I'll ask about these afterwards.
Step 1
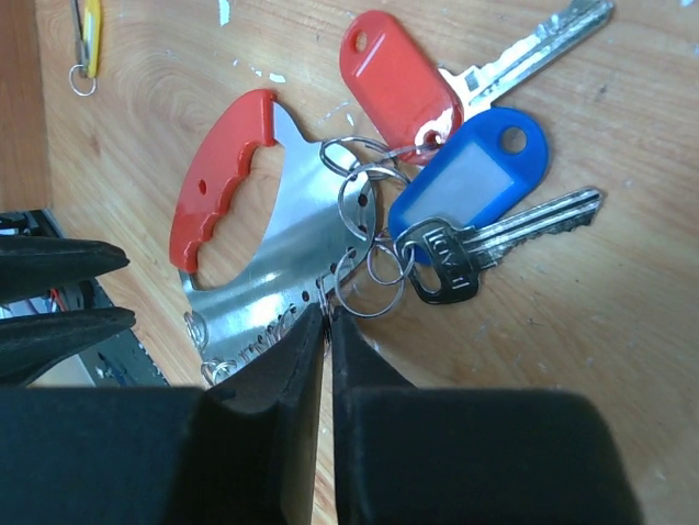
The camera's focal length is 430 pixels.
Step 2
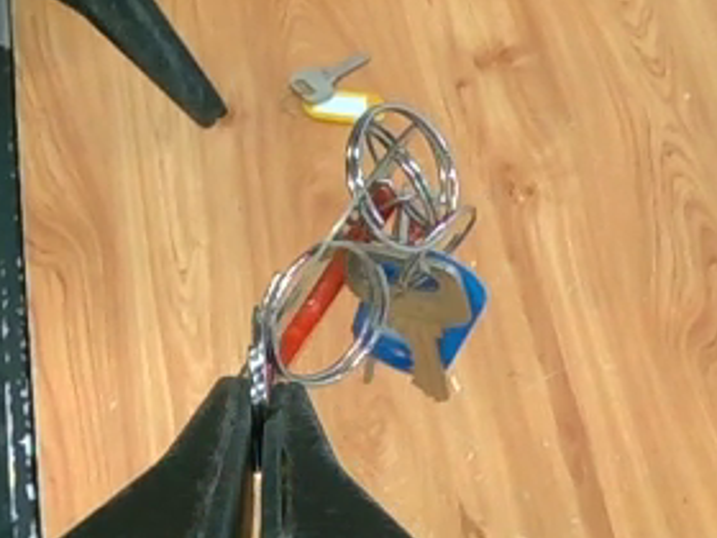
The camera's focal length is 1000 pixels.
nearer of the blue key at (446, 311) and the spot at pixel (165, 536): spot at pixel (165, 536)
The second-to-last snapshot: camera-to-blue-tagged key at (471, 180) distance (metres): 0.105
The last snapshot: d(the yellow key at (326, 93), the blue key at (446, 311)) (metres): 0.421
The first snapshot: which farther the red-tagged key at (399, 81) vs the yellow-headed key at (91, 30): yellow-headed key
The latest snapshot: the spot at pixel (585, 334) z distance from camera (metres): 0.541
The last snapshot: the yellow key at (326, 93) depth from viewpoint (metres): 0.576
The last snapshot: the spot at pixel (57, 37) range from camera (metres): 0.572
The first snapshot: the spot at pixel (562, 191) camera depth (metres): 0.096
